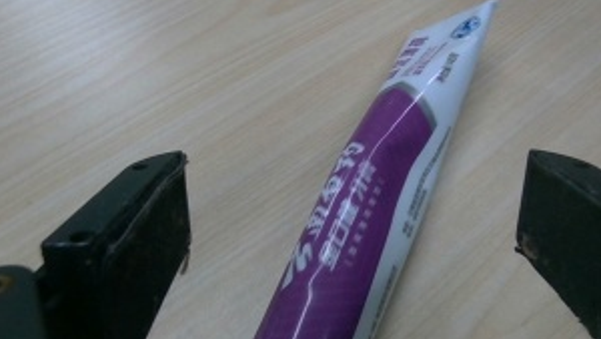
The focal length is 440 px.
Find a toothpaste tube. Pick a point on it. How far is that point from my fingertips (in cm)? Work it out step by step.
Where the fingertips would meet: pixel (357, 171), depth ≈ 11.4 cm
Toothpaste tube: pixel (315, 331), depth ≈ 11.4 cm
Forward = object depth − fingertip depth = 11.4 − 11.4 = 0.0 cm
Right of the fingertips ≈ -1.1 cm
Down from the fingertips ≈ 4.2 cm
Total distance = √(forward² + right² + down²) = √(0.0² + (-1.1)² + 4.2²) = 4.3 cm
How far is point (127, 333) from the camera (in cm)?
7.0
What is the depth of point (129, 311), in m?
0.070
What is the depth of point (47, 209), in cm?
17.0
